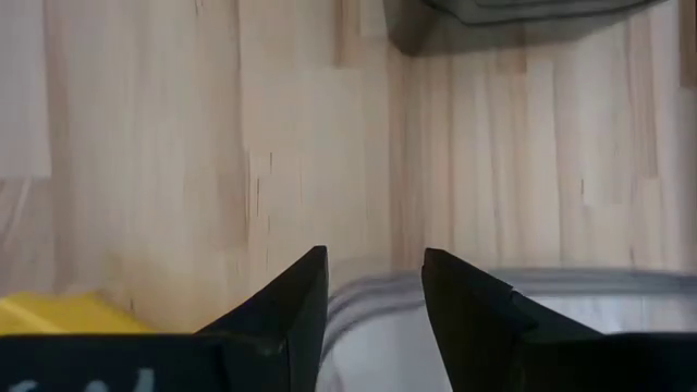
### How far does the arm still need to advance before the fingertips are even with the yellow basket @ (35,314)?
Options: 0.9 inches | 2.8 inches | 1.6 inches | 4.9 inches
2.8 inches

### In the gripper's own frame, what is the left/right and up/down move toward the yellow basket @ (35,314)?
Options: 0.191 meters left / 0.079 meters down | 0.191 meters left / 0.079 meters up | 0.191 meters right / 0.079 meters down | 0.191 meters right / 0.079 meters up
0.191 meters left / 0.079 meters down

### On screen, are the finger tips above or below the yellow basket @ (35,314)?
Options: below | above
above

